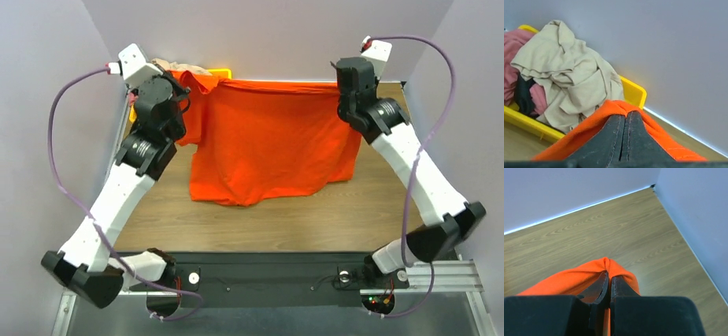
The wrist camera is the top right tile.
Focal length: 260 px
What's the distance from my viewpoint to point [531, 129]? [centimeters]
approximately 54.9 cm

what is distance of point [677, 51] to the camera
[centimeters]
approximately 60.6 cm

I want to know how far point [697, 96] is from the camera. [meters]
approximately 0.670 m

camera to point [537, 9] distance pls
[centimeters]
approximately 66.8 cm

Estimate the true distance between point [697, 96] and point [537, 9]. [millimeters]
approximately 471 mm

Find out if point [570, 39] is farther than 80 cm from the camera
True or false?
false

